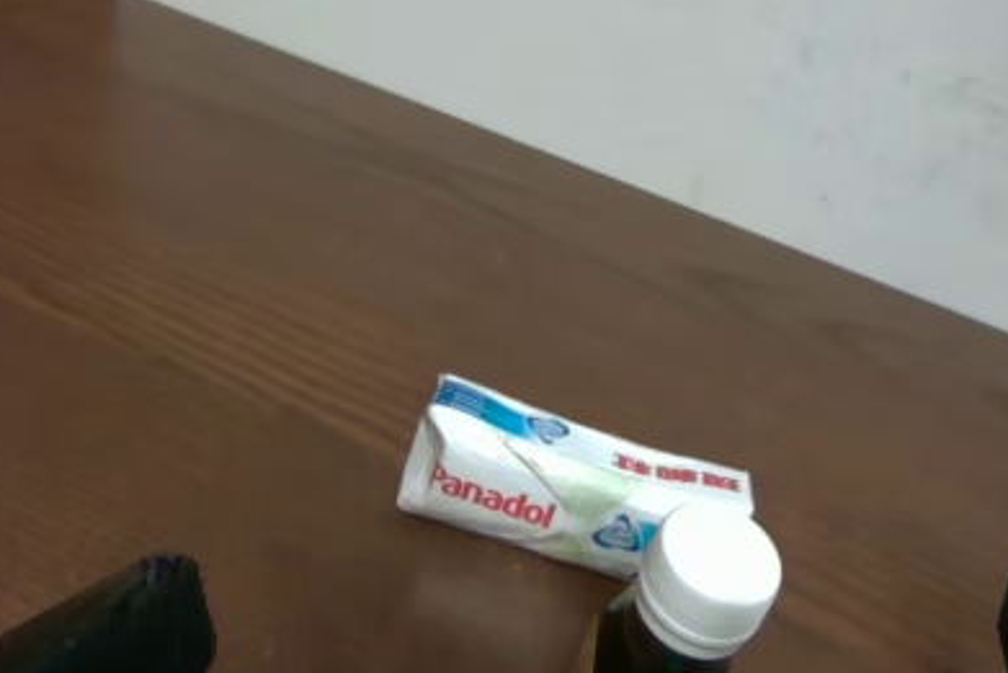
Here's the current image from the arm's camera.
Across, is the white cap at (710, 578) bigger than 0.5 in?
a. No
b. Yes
b

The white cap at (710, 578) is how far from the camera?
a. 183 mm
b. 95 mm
a

